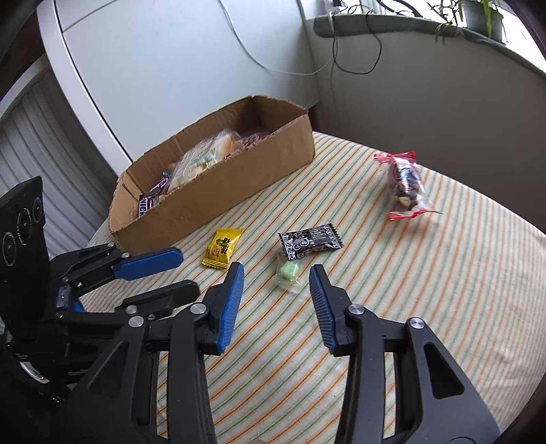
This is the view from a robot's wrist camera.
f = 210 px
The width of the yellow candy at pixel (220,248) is 2 centimeters.
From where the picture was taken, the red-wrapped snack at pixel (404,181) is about 16 centimeters away.
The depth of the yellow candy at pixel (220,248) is 19 centimeters.
